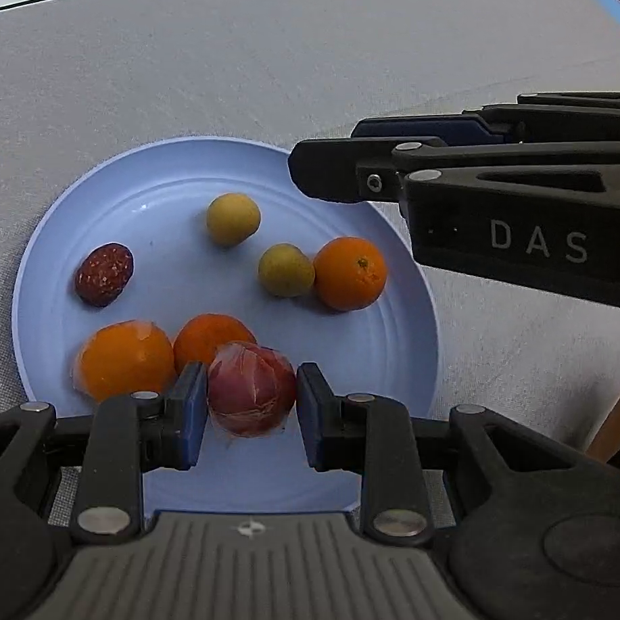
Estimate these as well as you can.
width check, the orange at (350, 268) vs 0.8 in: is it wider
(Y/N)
Y

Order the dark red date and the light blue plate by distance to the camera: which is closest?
The dark red date

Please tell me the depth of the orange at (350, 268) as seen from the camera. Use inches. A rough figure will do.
10 in

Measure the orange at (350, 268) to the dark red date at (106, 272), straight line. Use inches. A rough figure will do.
5 in

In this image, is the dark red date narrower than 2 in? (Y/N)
Y

